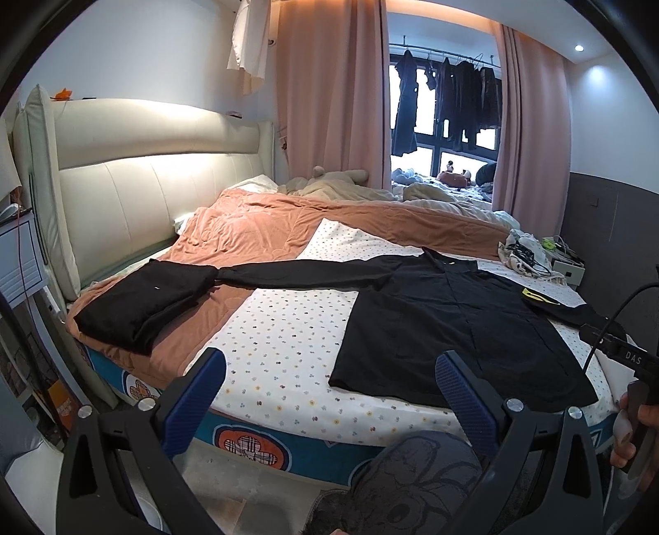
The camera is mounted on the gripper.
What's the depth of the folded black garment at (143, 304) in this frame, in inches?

~15.9in.

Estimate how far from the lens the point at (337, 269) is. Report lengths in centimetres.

~68.0cm.

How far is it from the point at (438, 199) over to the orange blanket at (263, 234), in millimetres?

~1026mm.

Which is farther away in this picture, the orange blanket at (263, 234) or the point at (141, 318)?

The orange blanket at (263, 234).

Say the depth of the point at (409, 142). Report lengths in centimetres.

~191.0cm.

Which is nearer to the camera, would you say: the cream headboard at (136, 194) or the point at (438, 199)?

The cream headboard at (136, 194).

